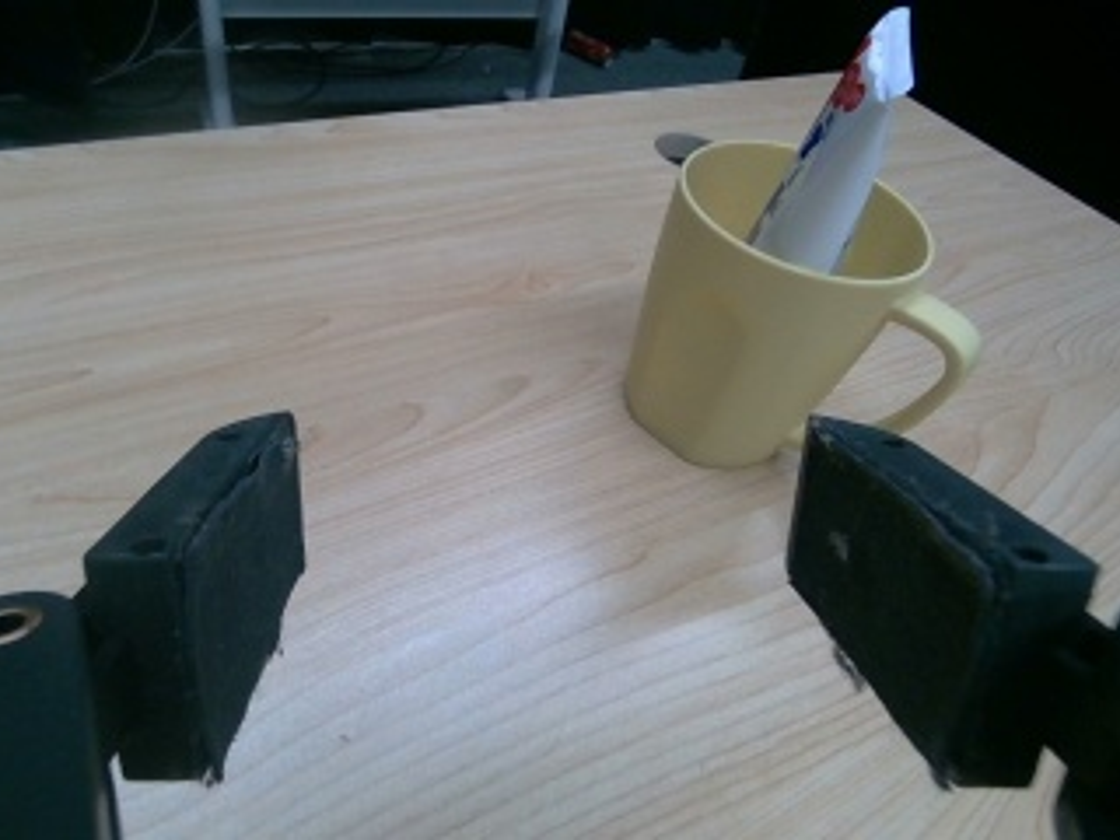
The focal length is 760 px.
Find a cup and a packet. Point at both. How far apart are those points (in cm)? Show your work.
Cup: at (757, 330), depth ≈ 24.9 cm
Packet: at (806, 218), depth ≈ 22.8 cm
Offset across the image ≈ 3.2 cm
Depth offset = 24.9 - 22.8 = 2.1 cm
Straight-line distance = sqrt(offset across the image^2 + depth offset^2) = sqrt(3.2^2 + 2.1^2) = 3.8 cm
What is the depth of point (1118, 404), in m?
0.371
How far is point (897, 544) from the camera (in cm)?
7.9
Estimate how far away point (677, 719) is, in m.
0.235
